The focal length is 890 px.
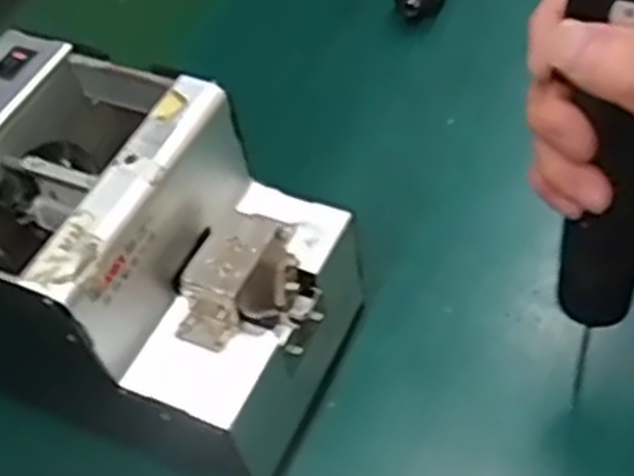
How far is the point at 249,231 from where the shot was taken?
398 mm

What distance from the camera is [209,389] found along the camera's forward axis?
14.92 inches

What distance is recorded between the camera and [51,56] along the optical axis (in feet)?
1.366

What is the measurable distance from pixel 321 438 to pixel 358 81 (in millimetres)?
361

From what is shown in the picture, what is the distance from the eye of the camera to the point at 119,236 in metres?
0.355

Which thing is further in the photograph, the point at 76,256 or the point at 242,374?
the point at 242,374

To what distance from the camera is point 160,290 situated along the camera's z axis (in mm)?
409

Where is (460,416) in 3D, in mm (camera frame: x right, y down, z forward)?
(72, 89, 440)

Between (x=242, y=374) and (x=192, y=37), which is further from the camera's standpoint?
(x=192, y=37)

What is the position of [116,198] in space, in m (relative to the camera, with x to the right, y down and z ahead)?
(-0.080, -0.016, 0.361)

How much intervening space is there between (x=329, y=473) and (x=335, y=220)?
12.2 centimetres

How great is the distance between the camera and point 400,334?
0.465 m

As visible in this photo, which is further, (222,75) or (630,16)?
(222,75)

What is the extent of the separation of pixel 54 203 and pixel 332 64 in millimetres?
360

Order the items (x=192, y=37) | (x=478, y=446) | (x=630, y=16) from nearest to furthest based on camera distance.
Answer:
(x=630, y=16) < (x=478, y=446) < (x=192, y=37)

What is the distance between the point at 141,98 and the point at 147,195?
0.074 meters

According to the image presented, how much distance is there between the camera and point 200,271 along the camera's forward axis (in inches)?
15.14

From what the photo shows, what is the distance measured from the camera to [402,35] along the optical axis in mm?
677

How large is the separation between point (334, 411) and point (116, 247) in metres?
0.154

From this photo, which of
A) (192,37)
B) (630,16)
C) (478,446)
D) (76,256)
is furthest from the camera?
(192,37)

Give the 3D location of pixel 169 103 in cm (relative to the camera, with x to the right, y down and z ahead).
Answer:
(-6.4, -5.8, 38.7)

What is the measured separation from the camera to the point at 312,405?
0.451 metres

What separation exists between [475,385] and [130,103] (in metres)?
0.219
